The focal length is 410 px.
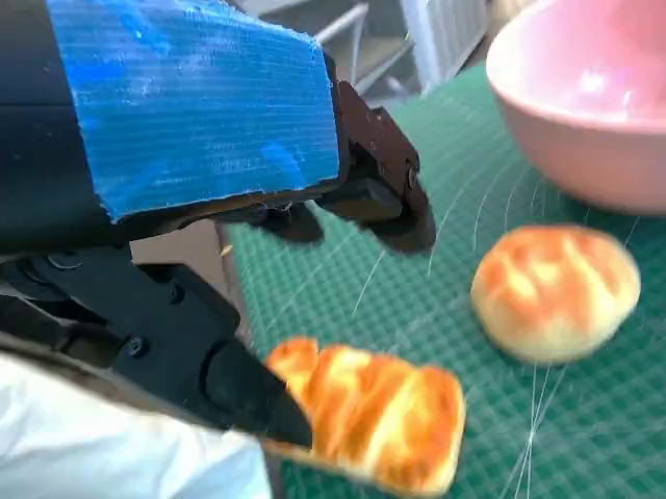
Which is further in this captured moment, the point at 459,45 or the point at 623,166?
the point at 459,45

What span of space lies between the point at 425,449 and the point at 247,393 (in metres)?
0.11

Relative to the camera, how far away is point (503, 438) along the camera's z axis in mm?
200

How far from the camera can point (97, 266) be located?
0.07m

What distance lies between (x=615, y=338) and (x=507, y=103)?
0.14 metres

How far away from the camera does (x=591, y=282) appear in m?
0.19

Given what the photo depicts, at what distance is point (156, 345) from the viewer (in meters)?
0.08

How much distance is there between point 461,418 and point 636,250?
15.7cm

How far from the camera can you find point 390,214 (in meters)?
0.14

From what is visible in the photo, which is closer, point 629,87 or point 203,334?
point 203,334

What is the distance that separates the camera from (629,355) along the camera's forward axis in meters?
0.20

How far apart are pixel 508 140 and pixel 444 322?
0.19 meters

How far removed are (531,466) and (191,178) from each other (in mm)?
204

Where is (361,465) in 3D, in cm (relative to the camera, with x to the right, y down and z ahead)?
(1.3, 9.2, 17.5)

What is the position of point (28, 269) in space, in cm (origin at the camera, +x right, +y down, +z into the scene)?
(-4.7, 0.3, 6.2)

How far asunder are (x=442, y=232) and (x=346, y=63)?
40.08 inches

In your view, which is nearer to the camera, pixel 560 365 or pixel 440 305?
pixel 560 365

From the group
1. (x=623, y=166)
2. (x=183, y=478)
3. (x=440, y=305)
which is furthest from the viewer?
(x=183, y=478)

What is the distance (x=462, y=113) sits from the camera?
40.4 centimetres

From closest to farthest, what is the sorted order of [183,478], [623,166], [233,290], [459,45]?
[623,166], [233,290], [183,478], [459,45]

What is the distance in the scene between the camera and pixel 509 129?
0.26 m

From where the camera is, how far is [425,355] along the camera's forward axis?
0.24 m

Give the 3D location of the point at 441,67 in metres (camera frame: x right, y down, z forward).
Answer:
(0.482, -0.813, 1.780)
